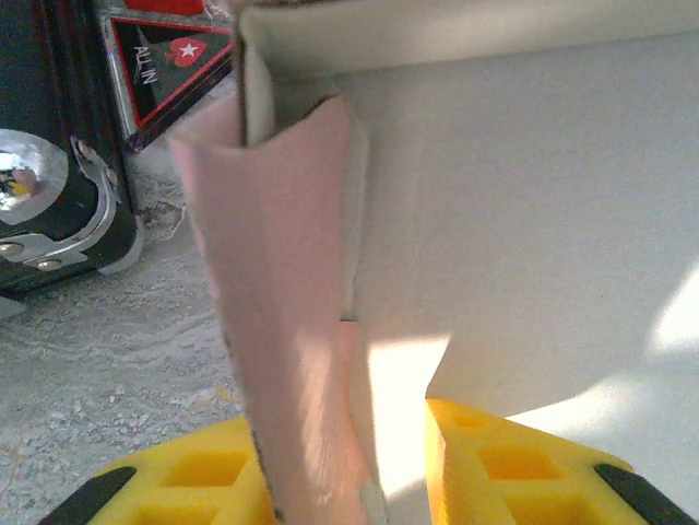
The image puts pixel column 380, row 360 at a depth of nine centimetres.
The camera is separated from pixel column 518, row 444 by seven centimetres.
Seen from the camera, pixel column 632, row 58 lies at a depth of seven centimetres.
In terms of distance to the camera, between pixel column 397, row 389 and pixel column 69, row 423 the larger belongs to pixel column 69, row 423.
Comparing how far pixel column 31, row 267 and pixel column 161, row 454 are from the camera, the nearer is pixel column 161, row 454.
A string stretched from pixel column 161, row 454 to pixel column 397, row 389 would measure five centimetres.
